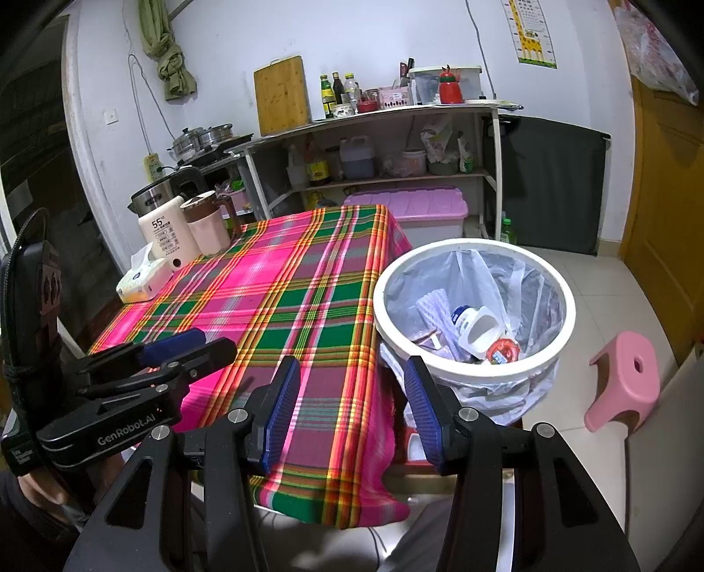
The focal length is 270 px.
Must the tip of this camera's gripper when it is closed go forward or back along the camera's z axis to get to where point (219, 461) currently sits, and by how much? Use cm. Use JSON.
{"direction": "back", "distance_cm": 7.4}

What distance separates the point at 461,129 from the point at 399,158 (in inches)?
13.99

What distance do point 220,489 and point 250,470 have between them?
0.017 m

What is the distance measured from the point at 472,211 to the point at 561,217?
1.667ft

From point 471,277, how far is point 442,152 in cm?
93.8

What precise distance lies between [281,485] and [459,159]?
129.9cm

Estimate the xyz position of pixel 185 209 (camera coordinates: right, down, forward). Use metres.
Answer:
(-0.352, -0.187, 0.484)

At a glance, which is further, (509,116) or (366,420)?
(509,116)

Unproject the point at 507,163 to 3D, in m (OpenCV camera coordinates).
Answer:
(0.735, -0.619, 1.001)

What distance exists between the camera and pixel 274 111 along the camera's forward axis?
46.11 inches

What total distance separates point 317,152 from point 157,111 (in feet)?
3.666

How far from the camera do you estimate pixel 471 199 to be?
1.272m

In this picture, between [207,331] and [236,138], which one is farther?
[236,138]

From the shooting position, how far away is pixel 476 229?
134.7cm

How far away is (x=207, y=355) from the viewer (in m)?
0.148

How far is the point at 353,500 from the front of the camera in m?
0.154

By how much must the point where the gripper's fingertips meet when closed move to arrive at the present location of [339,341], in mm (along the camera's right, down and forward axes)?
(-11, 10, 147)

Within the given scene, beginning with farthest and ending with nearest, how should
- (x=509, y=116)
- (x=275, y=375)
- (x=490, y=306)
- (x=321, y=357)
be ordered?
(x=509, y=116)
(x=490, y=306)
(x=321, y=357)
(x=275, y=375)

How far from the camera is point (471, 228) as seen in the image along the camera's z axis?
1364 millimetres

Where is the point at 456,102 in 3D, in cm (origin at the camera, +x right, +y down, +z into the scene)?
(36.1, -65.8, 69.3)

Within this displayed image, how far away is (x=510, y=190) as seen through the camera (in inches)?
42.02

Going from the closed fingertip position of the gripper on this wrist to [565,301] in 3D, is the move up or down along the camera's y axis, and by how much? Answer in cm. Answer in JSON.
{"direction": "up", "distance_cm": 3.1}

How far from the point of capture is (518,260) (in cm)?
32.8

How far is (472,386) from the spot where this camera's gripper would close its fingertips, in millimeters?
135

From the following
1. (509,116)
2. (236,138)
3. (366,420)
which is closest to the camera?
(366,420)

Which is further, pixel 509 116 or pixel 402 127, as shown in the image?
pixel 402 127

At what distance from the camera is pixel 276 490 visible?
15.9 centimetres
